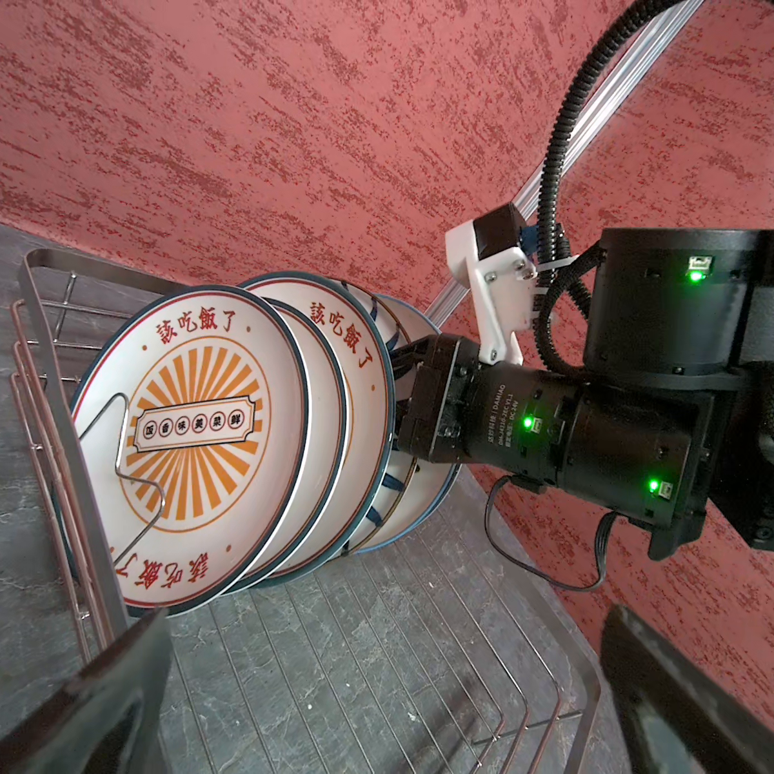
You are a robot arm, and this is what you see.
hand lateral shift for the rack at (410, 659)	Right: 1.0 inches
the rack along-axis offset from the jaw tips	7.0 inches
Cam view up-or-down from the gripper's centerline for the rack	Down
